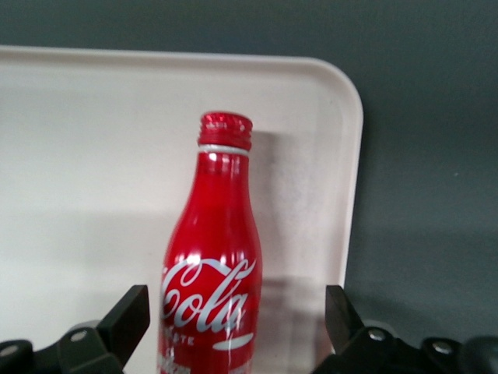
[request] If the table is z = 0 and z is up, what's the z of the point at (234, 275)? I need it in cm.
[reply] Its height is 5.8 centimetres.
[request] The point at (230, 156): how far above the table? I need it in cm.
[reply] It's 4.5 centimetres up.
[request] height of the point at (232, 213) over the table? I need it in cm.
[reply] Its height is 4.9 centimetres.
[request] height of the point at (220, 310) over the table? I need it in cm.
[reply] Its height is 6.1 centimetres.
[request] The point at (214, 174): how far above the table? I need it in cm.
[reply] Its height is 4.8 centimetres.
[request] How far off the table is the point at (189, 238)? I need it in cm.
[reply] Its height is 5.7 centimetres.
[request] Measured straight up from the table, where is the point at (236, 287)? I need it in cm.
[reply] It's 5.7 centimetres up.
